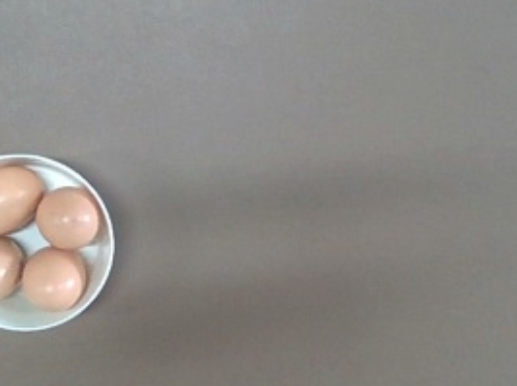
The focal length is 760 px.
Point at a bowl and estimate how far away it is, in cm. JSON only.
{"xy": [10, 313], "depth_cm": 50.8}
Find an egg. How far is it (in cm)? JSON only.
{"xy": [0, 200], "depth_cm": 49.6}
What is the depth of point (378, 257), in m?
0.553
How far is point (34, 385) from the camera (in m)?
0.557
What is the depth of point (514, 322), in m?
0.566
